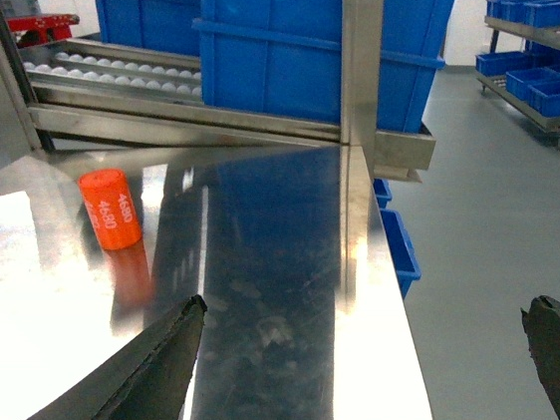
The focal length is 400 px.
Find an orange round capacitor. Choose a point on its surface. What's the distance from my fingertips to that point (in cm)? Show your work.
Where the fingertips would meet: at (361, 308), depth ≈ 10.1 cm
Orange round capacitor: at (105, 191), depth ≈ 42.0 cm
Forward = object depth - fingertip depth = 42.0 - 10.1 = 31.9 cm
Right of the fingertips ≈ -24.4 cm
Down from the fingertips ≈ -5.2 cm
Total distance = √(forward² + right² + down²) = √(31.9² + (-24.4)² + (-5.2)²) = 40.5 cm
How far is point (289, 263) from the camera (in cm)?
43.5
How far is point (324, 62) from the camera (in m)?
0.751
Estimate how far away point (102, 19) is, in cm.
111.4
